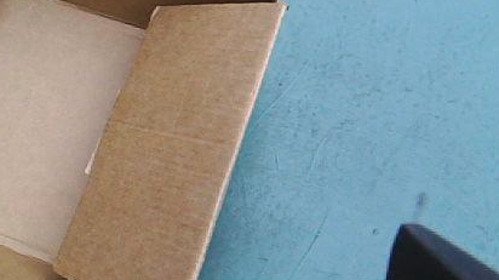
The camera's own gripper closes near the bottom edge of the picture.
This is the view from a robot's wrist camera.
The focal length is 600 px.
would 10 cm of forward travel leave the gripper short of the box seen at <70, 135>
yes
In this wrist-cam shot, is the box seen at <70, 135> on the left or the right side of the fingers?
left
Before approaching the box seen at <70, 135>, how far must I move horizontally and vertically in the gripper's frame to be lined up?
6.5 cm to the left / 8.7 cm down
